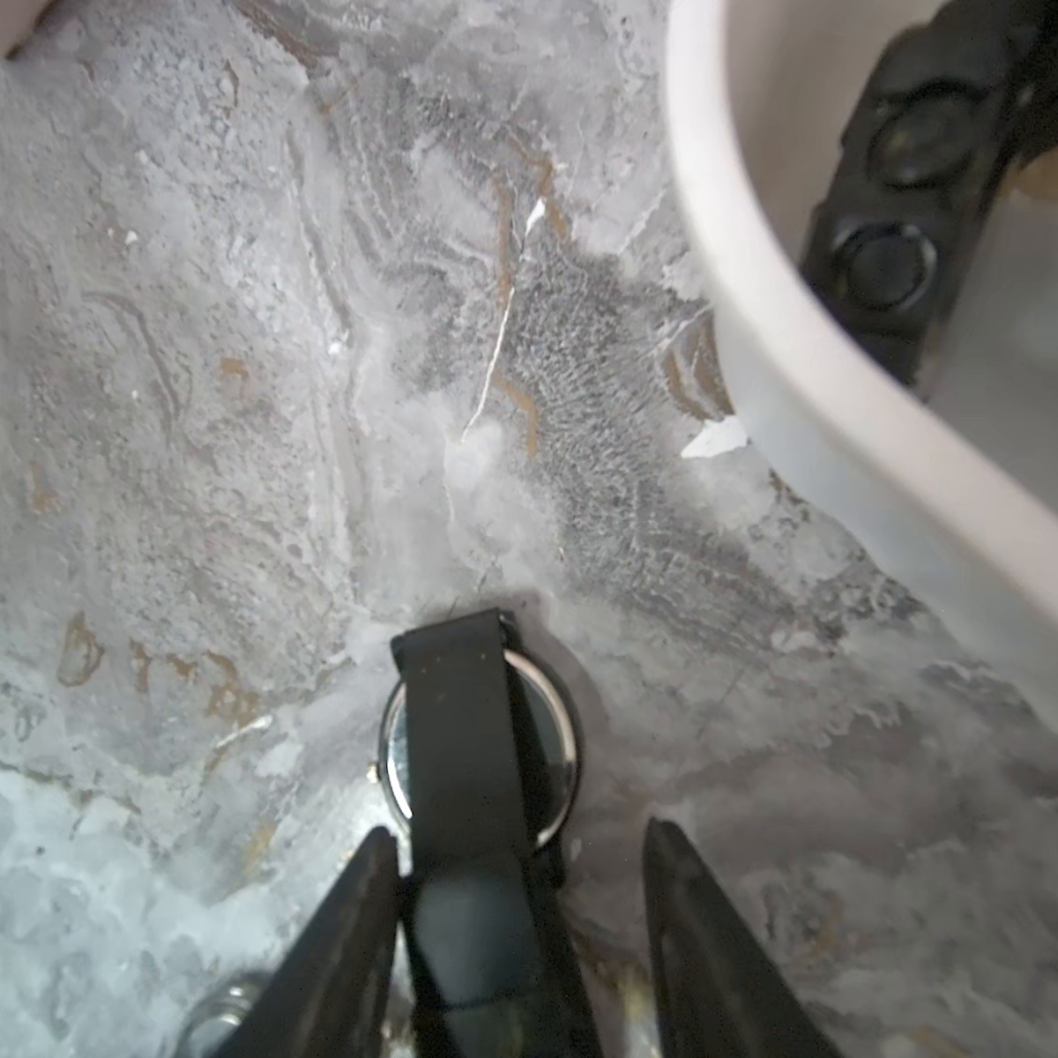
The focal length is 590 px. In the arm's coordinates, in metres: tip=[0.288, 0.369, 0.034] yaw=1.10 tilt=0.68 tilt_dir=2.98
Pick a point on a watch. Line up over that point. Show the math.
Watch: at (477, 733)
Going straight down, the gripper lands at: (531, 859)
Error right in the picture ≈ -0.009 m
Error up in the picture ≈ 0.018 m
Picture right, in the arm's axes = (cos(yaw), sin(yaw)) = (cos(1.10), sin(1.10)) = (0.454, 0.891)
Picture up, in the arm's axes = (-sin(yaw), cos(yaw)) = (-0.891, 0.454)
Move = error right * picture right + error up * picture up = -0.009 * (0.454, 0.891) + 0.018 * (-0.891, 0.454) = (-0.020, 0.000) m
Goal = tip + move = (0.288, 0.369) + (-0.020, 0.000) = (0.268, 0.369) m
Length of the move = sqrt((-0.020)^2 + 0.000^2) = 0.02000 m
Lined up to begin with (within 0.02 m)? 0.02000 >= 0.02, so no
